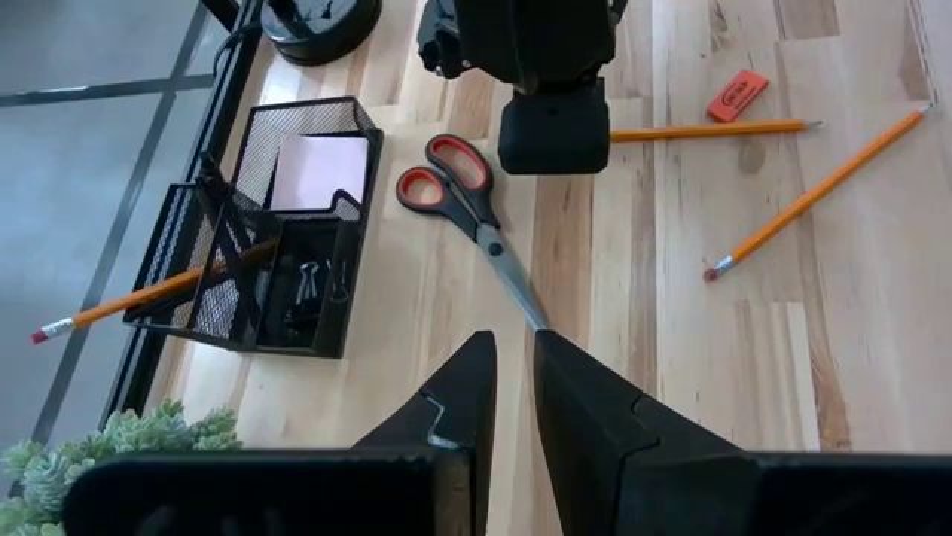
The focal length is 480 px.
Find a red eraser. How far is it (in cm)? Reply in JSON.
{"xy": [748, 82], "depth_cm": 35.9}
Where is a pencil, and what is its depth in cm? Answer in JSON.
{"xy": [887, 139], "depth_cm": 32.0}
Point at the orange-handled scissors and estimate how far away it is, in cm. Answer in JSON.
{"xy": [464, 195], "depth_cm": 38.4}
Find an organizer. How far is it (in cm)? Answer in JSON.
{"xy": [240, 246], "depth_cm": 35.7}
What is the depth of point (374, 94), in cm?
45.6
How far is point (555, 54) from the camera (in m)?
0.207
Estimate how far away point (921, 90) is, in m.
0.329
